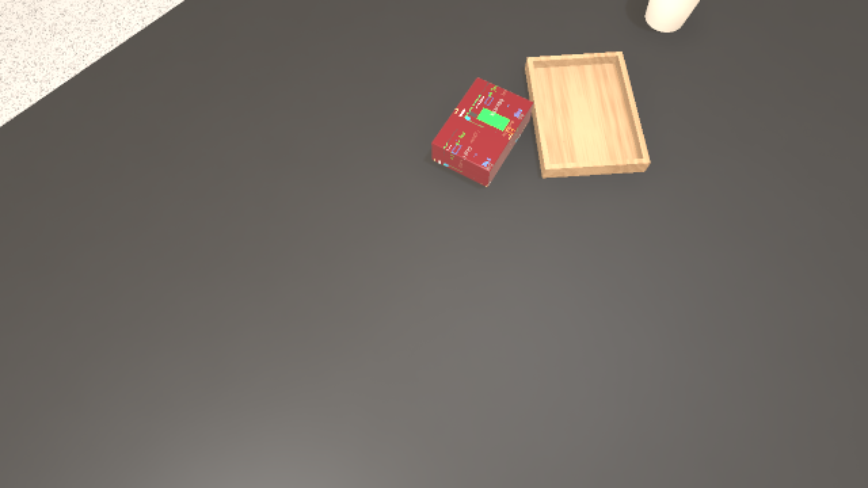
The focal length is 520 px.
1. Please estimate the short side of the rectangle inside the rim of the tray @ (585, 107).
10 cm
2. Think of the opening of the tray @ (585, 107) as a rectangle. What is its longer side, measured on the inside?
15 cm
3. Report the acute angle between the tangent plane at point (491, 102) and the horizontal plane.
0 degrees
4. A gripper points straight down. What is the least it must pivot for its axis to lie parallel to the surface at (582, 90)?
90 degrees
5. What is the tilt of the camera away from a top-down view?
23 degrees
